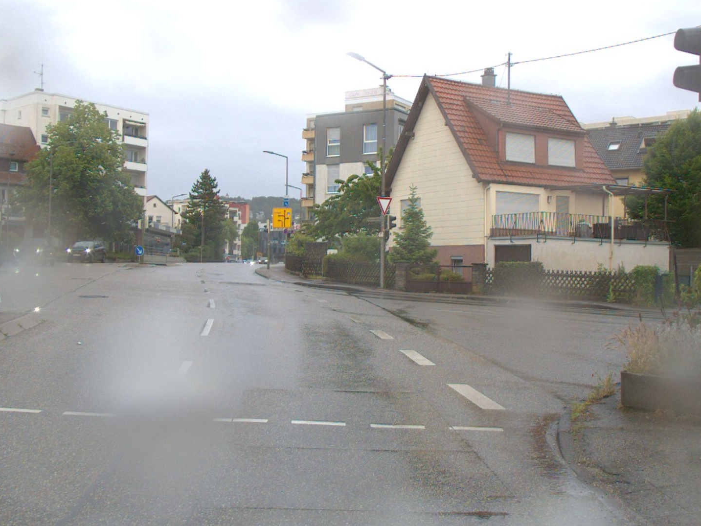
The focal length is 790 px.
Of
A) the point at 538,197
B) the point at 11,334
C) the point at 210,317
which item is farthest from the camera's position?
the point at 538,197

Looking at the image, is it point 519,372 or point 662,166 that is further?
point 662,166

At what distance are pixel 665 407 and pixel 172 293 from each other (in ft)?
61.9

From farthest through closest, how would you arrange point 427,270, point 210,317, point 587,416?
point 427,270 > point 210,317 > point 587,416

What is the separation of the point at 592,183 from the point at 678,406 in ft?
99.5

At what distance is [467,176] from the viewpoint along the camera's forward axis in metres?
33.9

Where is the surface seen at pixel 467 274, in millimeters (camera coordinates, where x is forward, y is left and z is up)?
(33810, -5002, -449)

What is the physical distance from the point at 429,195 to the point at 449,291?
25.0 feet

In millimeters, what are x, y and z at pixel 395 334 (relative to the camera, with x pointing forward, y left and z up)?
(14638, -826, -1265)

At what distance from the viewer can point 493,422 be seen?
7.28m

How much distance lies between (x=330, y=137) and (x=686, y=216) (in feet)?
105

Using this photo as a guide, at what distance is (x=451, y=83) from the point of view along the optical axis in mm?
36200

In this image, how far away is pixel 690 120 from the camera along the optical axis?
1612 inches

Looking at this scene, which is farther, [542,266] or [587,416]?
[542,266]

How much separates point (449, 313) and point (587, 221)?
17441mm

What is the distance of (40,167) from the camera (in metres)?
69.6

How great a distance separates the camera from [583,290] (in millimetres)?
26657

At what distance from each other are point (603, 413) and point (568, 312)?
13992 millimetres

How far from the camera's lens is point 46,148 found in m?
71.7

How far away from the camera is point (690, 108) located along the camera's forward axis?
1616 inches

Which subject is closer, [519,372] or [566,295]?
[519,372]

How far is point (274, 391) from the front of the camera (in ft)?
28.1

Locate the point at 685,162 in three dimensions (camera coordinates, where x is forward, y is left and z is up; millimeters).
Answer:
(39953, -16852, 4818)
